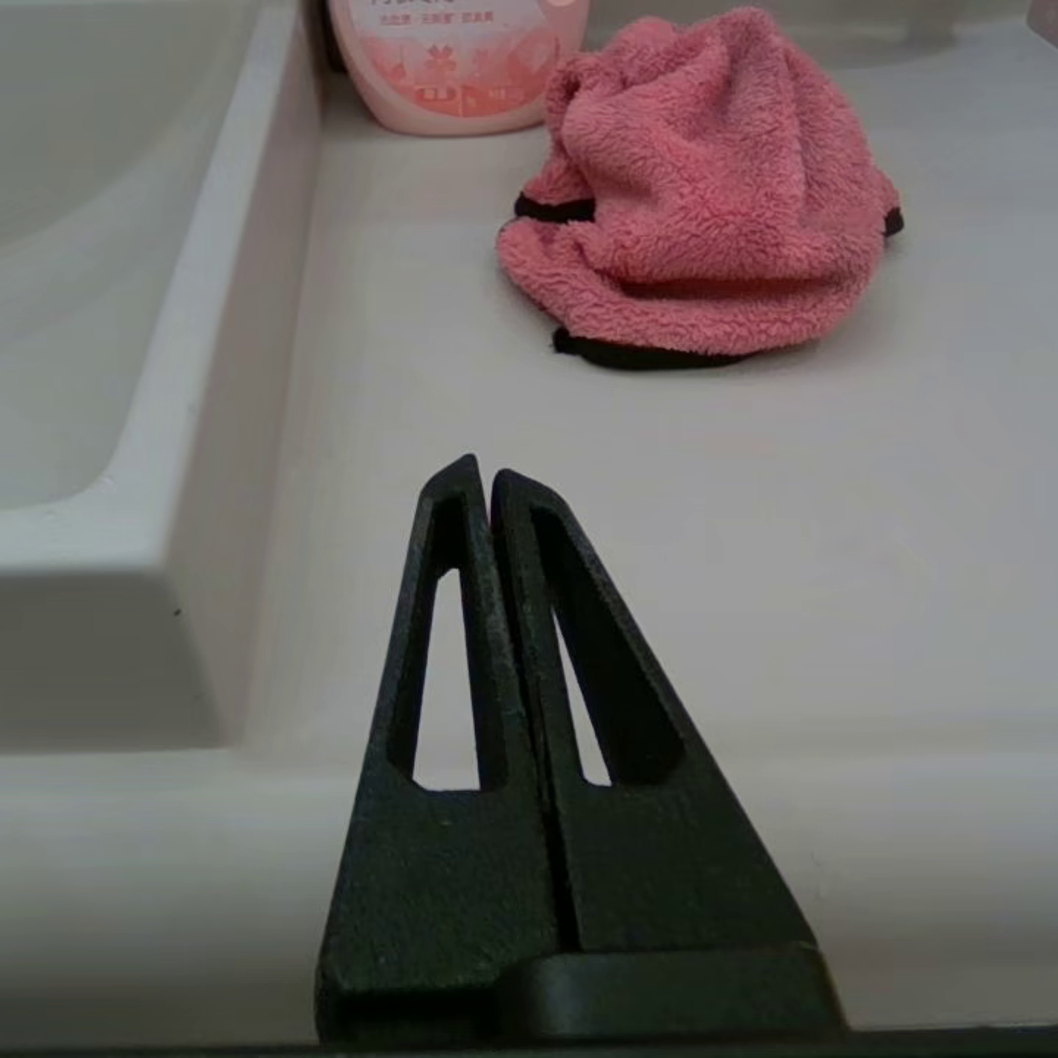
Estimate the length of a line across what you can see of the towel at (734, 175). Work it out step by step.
True size ~ 12.1 cm
Edges: (528, 298), (851, 106)
Apparent size = sqrt((851 - 528)**2 + (298 - 106)**2) = 376 px
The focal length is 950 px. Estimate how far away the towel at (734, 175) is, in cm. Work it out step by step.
Distance = focal length * true size / apparent size = 950 * 12.1 / 376 = 30.6 cm
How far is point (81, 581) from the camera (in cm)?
17.8
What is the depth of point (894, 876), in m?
0.190
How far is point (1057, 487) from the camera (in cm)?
25.8
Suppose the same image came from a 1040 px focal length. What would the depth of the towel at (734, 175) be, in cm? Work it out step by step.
Distance = focal length * true size / apparent size = 1040 * 12.1 / 376 = 33.5 cm
